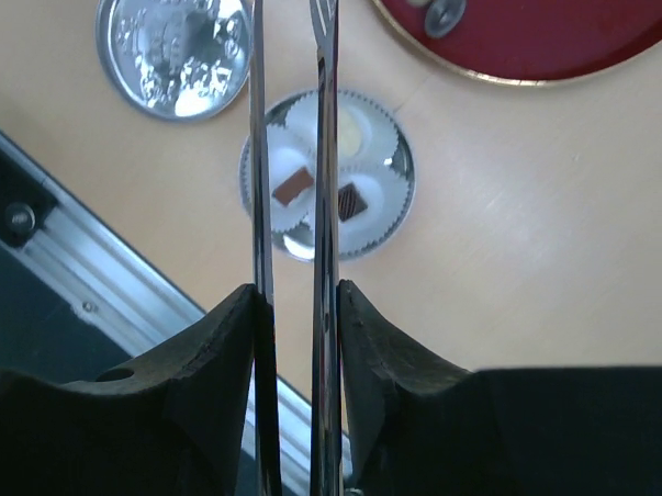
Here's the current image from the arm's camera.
> Would the right arm have the shorter reach to the red plate seen at (x=536, y=26), if arms stood at the photo's left and right edges?
Options: no | yes
yes
> Would the embossed round silver lid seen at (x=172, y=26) appear on the right or left if this photo were shown mirrored?
Options: right | left
right
> If I add a logo on one half, which half makes it overlap the embossed round silver lid, left or right?
Options: left | right
left
